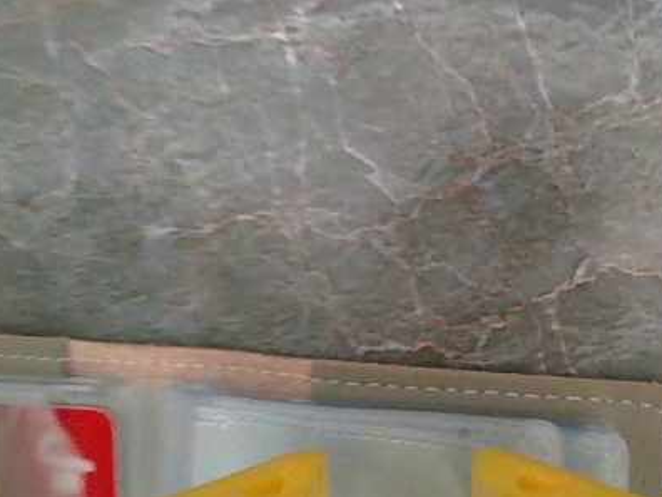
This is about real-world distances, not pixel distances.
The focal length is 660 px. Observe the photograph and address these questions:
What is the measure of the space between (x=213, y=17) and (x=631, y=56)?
65 mm

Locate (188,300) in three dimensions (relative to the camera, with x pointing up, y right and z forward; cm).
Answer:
(-0.9, -2.4, 11.4)

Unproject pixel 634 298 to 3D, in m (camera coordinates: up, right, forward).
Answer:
(-0.008, 0.046, 0.095)

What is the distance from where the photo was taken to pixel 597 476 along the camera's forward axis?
0.099m

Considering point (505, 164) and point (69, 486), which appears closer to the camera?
point (505, 164)

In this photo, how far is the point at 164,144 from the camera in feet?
0.366

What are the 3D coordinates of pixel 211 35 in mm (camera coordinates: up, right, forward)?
(34, -19, 107)

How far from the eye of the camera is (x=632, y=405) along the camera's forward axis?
9.7 centimetres

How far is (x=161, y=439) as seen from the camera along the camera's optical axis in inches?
4.64

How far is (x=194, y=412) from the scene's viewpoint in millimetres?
116

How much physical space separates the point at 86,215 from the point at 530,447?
0.084 m

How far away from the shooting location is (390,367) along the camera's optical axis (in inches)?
4.16

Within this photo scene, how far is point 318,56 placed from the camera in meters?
0.103

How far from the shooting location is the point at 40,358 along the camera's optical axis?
122 mm

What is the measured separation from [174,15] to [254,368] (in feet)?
0.195

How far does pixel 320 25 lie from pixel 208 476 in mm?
78

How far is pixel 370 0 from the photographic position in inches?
3.93

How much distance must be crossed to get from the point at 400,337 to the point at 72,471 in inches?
2.47

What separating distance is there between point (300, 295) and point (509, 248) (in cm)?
3.5
